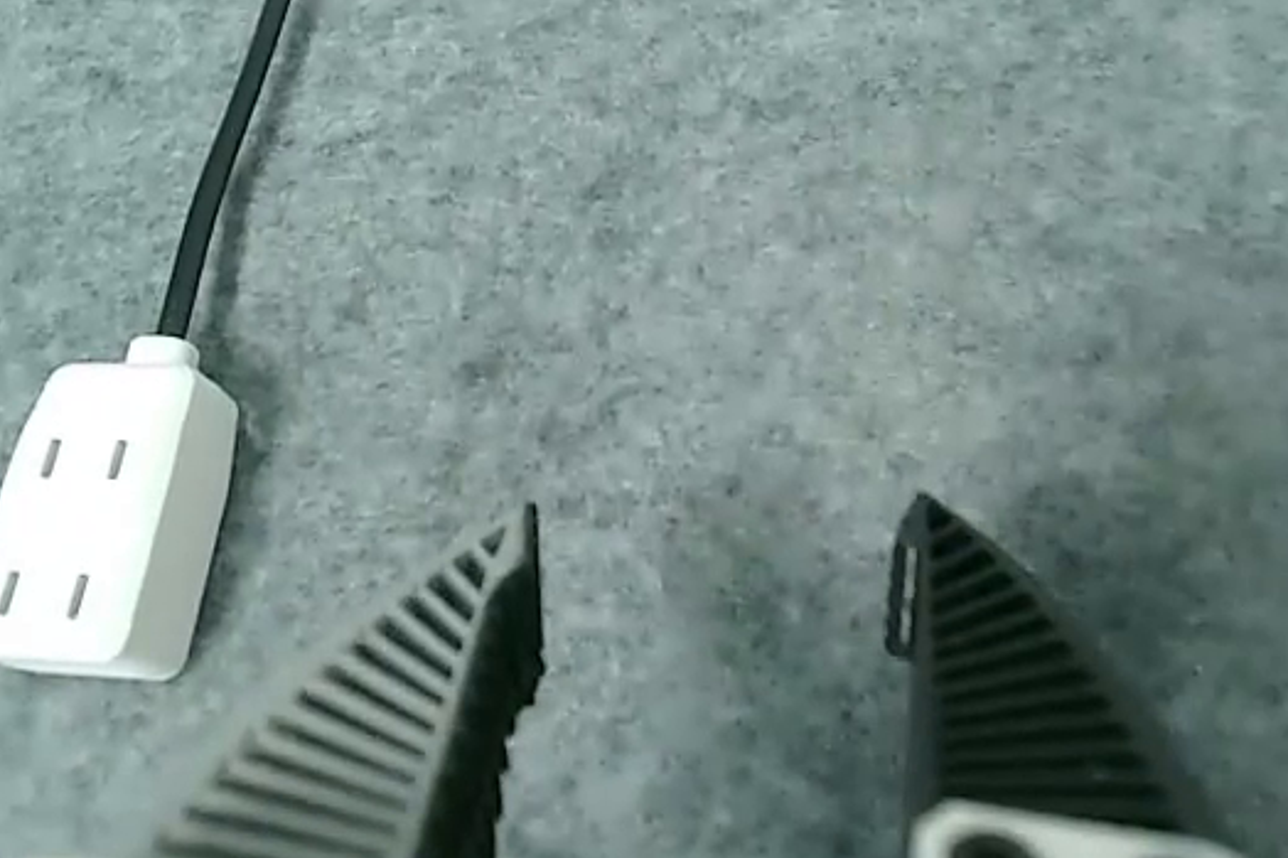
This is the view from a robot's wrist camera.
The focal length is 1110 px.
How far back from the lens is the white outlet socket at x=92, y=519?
about 15.9 centimeters
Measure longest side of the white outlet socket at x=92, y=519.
about 5.0 centimeters
